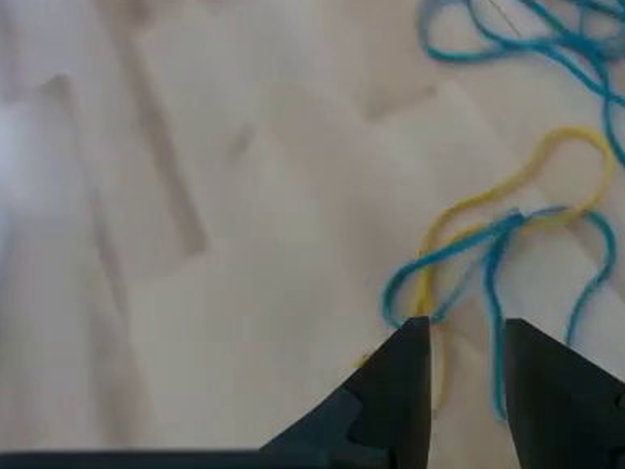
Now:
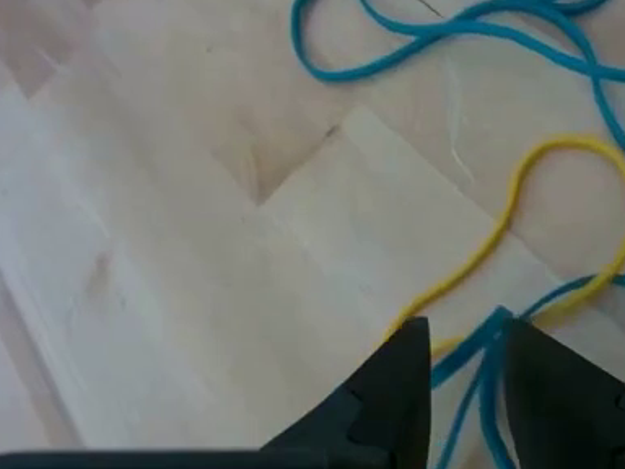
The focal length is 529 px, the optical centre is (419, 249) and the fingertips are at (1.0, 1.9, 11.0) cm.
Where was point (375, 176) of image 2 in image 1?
[451, 124]
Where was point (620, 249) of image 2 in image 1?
[591, 197]
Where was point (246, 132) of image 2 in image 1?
[370, 78]
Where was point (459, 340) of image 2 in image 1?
[478, 228]
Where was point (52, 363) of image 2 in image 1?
[194, 194]
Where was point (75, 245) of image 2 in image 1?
[224, 119]
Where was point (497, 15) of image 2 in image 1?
[557, 47]
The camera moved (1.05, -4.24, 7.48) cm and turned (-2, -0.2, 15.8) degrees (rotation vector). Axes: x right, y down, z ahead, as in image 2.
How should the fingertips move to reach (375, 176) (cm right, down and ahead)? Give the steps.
In image 1: (451, 124)
Lens distortion: small
Corrected for the turn = (451, 124) rotated by (2, 0.2, -15.8) degrees = (415, 100)
Parallax in y = 100 − 176 = -76 px
Pixels from centre = 100 − 249 = -149 px
Depth = (focal length × move down − pixels from centre × move ahead) / parallax = (529 × (-4.24) − (-149) × 7.48) / (-76) = (-2242.96 − (-1114.52)) / (-76) = -1128.44 / (-76) = 14.8 cm
Right of the camera = (x − centre x) × depth / focal length = (375 − 419) × 14.8 / 529 = -1.2 cm
Down from the camera = (y − centre y) × depth / focal length = (176 − 249) × 14.8 / 529 = -2.0 cm
From the fingertips = (right, down, depth) − fingertips = (-1.2, -2.0, 14.8) − (1.0, 1.9, 11.0) = (-2.2, -3.9, 3.8) cm
Is that point where the fingertips would close? no
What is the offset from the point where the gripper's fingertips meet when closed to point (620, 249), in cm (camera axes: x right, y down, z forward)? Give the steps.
In image 1: (591, 197)
Lens distortion: small
Corrected for the turn = (591, 197) rotated by (2, 0.2, -15.8) degrees = (571, 133)
Parallax in y = 133 − 249 = -116 px
Pixels from centre = 133 − 249 = -116 px
Depth = (focal length × move down − pixels from centre × move ahead) / parallax = (529 × (-4.24) − (-116) × 7.48) / (-116) = (-2242.96 − (-867.68)) / (-116) = -1375.28 / (-116) = 11.9 cm
Right of the camera = (x − centre x) × depth / focal length = (620 − 419) × 11.9 / 529 = 4.5 cm
Down from the camera = (y − centre y) × depth / focal length = (249 − 249) × 11.9 / 529 = 0.0 cm
From the fingertips = (right, down, depth) − fingertips = (4.5, 0.0, 11.9) − (1.0, 1.9, 11.0) = (3.5, -1.9, 0.9) cm
Is that point where the fingertips would close? maybe
